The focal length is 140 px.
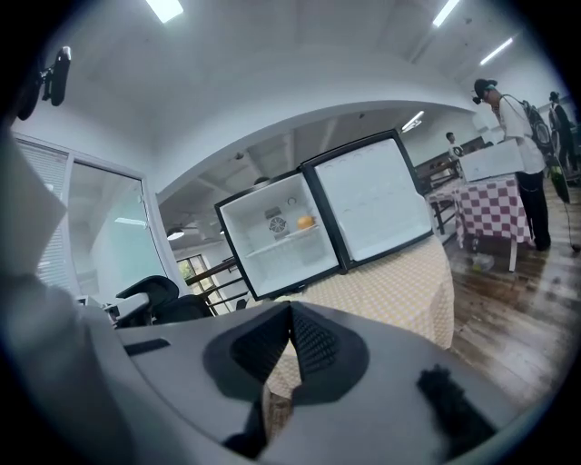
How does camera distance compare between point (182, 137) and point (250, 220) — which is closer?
point (250, 220)

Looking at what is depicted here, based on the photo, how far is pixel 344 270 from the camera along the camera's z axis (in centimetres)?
51.8

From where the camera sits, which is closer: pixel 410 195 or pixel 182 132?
pixel 410 195

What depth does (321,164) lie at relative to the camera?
472mm

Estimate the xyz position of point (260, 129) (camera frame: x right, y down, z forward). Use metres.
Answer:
(-0.340, -1.105, 1.268)

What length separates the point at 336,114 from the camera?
1.393 meters

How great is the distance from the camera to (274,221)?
0.746m

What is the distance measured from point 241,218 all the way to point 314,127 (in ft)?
12.208

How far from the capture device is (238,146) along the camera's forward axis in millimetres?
1375

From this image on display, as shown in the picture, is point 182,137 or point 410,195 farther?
point 182,137

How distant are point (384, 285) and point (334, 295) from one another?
0.167 meters

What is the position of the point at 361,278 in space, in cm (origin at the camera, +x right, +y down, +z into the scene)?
(25.7, 17.2, 45.5)

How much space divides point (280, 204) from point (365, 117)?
4064 millimetres

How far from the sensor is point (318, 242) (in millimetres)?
751

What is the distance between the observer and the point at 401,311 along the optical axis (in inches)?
9.34

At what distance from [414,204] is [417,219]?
2.20 inches

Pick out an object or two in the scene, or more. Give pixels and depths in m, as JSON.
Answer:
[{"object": "fridge", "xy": [284, 244], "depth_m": 0.757}]

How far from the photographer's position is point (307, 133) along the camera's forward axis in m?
3.264
